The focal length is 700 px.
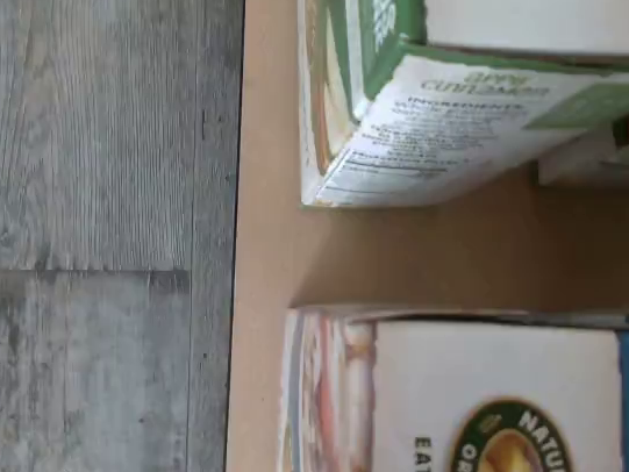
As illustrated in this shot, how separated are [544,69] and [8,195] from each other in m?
0.338

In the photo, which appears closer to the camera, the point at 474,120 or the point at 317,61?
the point at 474,120

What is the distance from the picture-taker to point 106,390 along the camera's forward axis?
38.4 cm

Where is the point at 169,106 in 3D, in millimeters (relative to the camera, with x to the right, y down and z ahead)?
(-83, -74, 404)

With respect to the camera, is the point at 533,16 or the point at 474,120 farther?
the point at 474,120

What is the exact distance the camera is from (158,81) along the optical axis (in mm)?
405

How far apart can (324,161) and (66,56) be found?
0.786ft

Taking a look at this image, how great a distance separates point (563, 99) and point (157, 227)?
0.288 m

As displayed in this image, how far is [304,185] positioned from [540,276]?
0.120 metres

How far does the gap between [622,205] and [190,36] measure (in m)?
0.253

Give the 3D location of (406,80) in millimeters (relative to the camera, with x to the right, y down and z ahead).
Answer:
(18, -30, 137)

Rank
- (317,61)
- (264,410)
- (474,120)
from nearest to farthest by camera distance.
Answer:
(474,120) < (317,61) < (264,410)

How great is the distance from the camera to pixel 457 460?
11.4cm

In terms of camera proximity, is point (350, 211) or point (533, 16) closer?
point (533, 16)

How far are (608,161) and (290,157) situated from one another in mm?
136

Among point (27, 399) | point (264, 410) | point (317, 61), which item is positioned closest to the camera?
point (317, 61)

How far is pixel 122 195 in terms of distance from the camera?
0.397 m

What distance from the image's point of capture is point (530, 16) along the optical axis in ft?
0.407

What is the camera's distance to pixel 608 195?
333mm

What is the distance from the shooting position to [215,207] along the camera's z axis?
1.310 ft

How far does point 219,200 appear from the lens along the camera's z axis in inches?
15.75

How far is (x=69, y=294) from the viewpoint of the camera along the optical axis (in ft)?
1.274

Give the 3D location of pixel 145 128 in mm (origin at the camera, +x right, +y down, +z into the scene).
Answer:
(-96, -61, 402)
